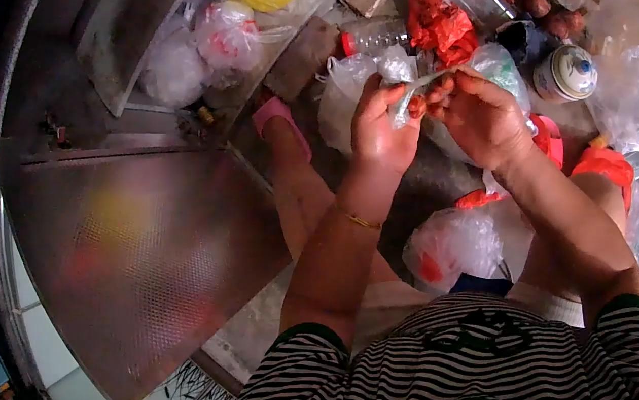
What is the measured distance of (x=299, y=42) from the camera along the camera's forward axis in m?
0.763

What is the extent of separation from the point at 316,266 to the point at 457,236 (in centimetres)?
43.3

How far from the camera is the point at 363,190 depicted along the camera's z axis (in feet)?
1.101

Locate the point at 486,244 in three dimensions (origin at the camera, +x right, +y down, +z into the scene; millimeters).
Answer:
(371, 104, 627)

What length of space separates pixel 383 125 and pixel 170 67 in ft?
1.769

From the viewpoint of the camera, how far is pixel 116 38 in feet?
1.589

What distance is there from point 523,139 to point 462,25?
1.604 ft

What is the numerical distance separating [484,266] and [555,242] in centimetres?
43.5

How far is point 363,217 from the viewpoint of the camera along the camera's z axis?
0.347 m

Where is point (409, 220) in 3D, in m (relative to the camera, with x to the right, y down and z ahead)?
(0.240, 0.057, 0.817)

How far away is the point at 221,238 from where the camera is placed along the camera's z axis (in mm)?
835

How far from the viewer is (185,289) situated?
0.929 metres

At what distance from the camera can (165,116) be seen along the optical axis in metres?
0.659

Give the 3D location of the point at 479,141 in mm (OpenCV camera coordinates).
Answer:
(163, -61, 288)

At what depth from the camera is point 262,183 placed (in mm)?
792

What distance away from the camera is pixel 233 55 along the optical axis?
24.08 inches

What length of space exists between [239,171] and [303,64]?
0.321 m
